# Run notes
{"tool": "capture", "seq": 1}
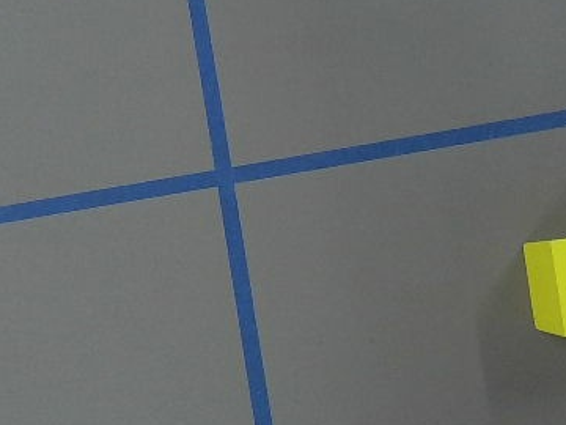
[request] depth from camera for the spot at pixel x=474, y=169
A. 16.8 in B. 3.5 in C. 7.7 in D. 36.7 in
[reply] A
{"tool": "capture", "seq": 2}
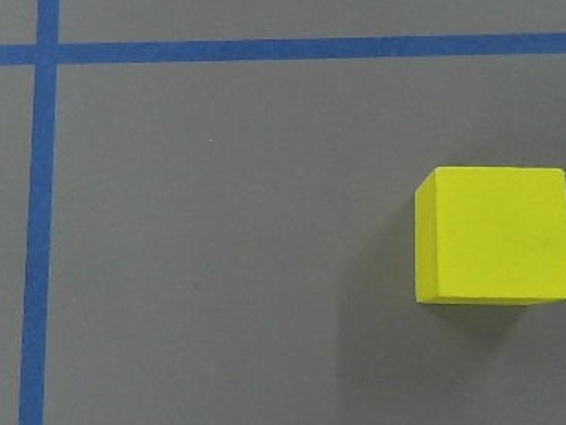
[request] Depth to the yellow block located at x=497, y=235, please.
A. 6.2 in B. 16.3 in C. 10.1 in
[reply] C
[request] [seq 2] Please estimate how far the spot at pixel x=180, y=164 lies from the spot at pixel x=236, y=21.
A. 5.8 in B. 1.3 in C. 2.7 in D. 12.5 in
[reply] C
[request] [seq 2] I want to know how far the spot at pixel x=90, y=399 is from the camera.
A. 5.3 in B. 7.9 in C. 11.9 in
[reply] C
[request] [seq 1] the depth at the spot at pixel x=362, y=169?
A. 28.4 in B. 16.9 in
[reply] B
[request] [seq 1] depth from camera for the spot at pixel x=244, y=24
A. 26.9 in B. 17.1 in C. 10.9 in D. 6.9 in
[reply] B
